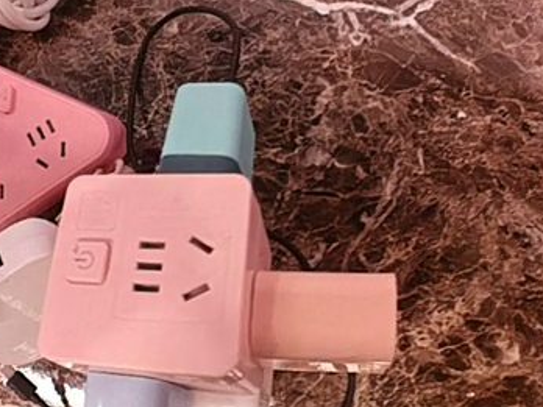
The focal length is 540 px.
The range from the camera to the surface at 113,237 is 149 mm.
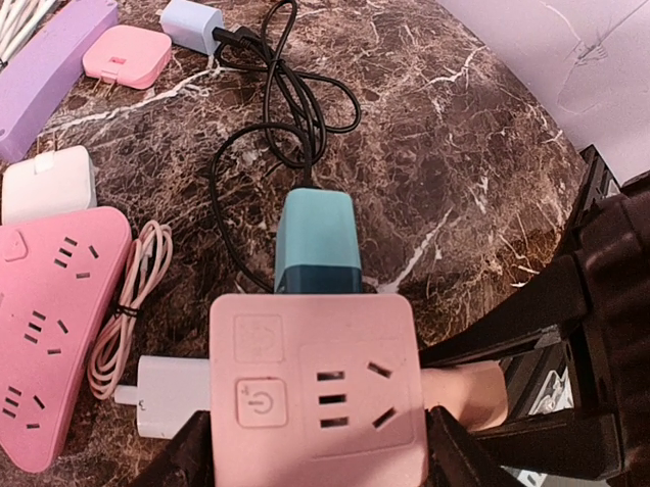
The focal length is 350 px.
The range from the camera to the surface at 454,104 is 336 mm.
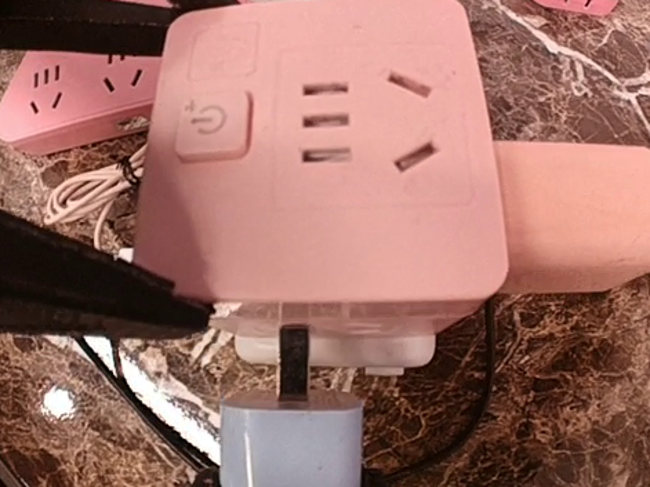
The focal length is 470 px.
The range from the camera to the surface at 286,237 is 69 mm.
